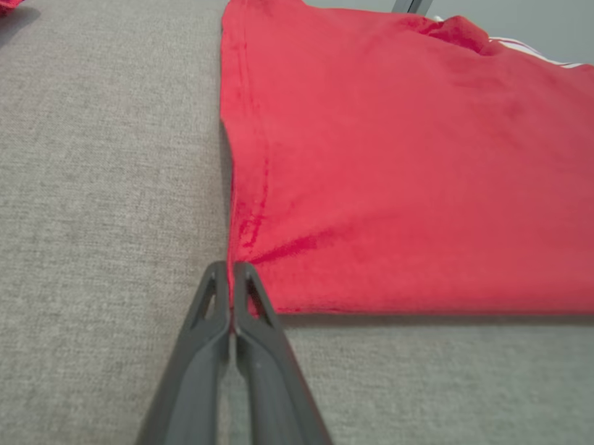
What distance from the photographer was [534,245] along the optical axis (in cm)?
16.7

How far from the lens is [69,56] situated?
17.4cm

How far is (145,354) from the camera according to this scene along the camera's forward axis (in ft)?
0.320

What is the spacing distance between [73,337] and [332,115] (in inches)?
6.02

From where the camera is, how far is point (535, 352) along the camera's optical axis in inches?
5.46

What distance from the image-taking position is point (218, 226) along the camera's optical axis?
12.9cm

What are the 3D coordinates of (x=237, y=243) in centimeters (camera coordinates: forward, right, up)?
(12.0, -2.0, -0.7)

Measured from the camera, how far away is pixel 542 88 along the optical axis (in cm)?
27.3

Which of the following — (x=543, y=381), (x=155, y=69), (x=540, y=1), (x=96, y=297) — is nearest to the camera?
(x=96, y=297)

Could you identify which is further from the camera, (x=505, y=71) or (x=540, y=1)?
(x=540, y=1)

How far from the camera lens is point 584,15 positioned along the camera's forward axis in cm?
67.2

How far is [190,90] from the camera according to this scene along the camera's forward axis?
0.178 metres

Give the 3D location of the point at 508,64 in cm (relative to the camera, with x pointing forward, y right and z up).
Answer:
(28.5, 15.4, 11.7)

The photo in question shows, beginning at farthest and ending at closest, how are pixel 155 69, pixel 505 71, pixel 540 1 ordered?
pixel 540 1
pixel 505 71
pixel 155 69

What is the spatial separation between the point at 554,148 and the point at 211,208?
202 mm

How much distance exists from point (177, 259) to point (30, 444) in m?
0.064

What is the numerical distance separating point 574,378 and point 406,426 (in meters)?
0.070

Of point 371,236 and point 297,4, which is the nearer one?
point 371,236

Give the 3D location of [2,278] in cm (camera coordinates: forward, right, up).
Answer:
(9.5, -9.0, -1.8)

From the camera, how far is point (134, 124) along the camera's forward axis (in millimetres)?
150

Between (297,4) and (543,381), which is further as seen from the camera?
(297,4)

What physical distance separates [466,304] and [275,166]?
8.7cm

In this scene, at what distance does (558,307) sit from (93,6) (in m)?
0.313
